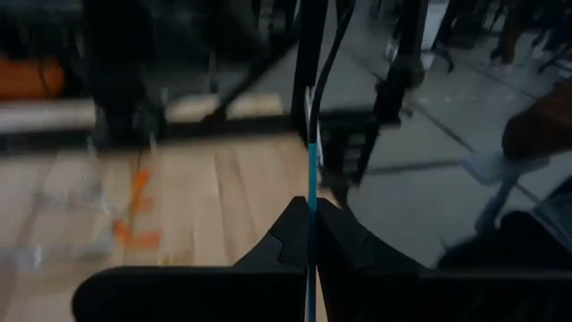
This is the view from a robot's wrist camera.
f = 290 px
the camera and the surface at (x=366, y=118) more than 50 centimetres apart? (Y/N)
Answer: Y
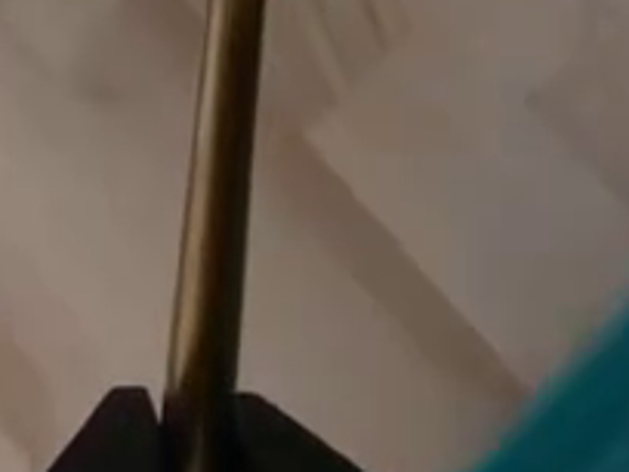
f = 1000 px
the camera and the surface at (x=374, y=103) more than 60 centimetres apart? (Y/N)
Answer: N
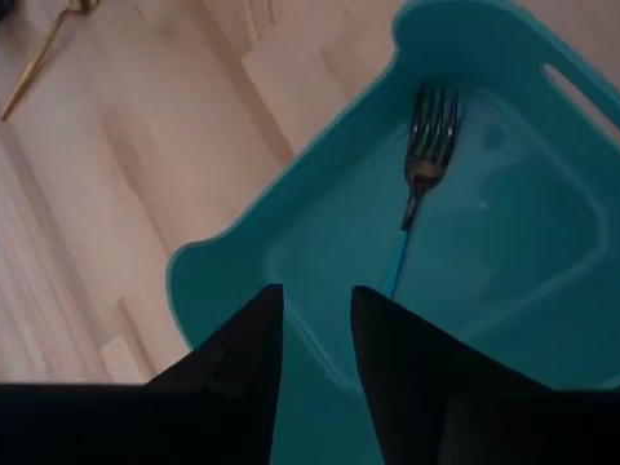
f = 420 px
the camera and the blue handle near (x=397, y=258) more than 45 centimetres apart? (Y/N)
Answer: N
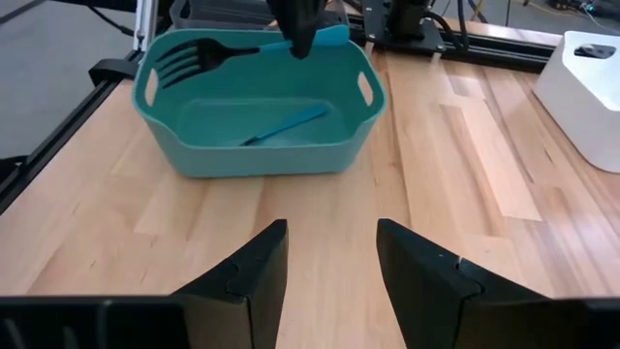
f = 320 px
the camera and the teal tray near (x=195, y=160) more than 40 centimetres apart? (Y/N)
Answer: N
